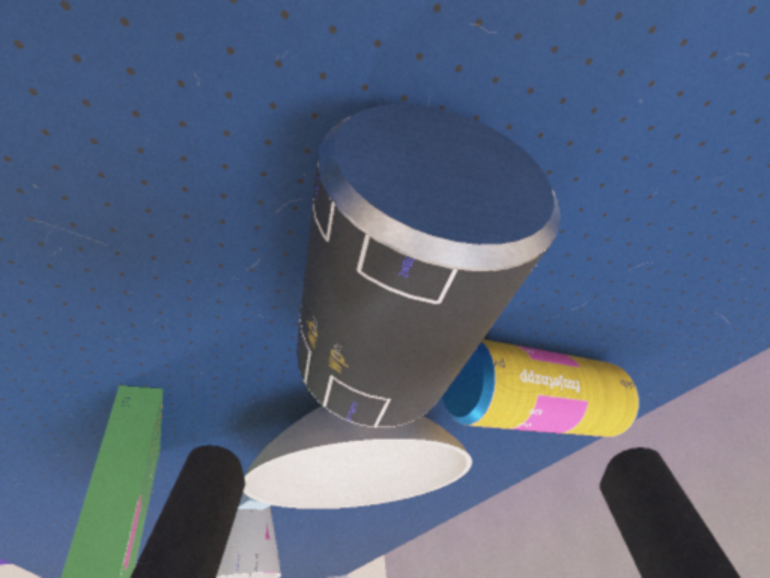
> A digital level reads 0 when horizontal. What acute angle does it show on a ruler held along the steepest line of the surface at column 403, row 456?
around 43 degrees
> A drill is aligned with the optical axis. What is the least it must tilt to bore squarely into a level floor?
around 52 degrees
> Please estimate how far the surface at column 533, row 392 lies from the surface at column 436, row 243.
around 0.181 m
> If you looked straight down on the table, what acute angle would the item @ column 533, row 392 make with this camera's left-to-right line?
around 26 degrees
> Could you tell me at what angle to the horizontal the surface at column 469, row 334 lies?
around 23 degrees
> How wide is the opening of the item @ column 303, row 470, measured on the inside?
around 0.166 m
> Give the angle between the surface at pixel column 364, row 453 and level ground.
around 39 degrees
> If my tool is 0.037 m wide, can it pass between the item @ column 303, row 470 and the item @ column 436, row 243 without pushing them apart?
yes
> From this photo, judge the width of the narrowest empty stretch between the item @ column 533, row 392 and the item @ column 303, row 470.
around 0.020 m
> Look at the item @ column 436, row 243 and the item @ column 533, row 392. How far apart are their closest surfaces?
around 0.042 m
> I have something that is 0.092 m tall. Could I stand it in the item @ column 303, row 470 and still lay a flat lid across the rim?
no
